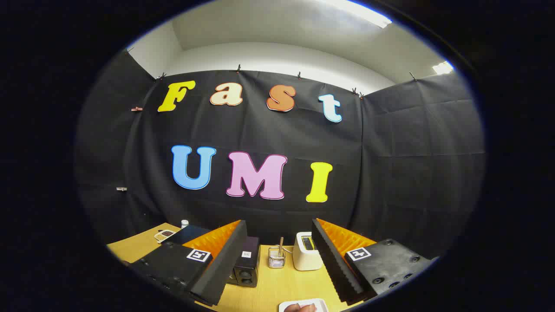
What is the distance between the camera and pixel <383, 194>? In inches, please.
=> It's roughly 29.8 in from the lens.
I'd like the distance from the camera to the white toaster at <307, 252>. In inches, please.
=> Its depth is about 17.2 in.
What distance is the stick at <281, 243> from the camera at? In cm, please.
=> Around 56.1 cm.
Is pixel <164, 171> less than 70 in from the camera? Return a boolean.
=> true
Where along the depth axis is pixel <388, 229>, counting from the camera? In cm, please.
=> Roughly 61.4 cm.
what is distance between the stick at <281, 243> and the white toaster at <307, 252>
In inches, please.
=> It comes to 6.4 in.
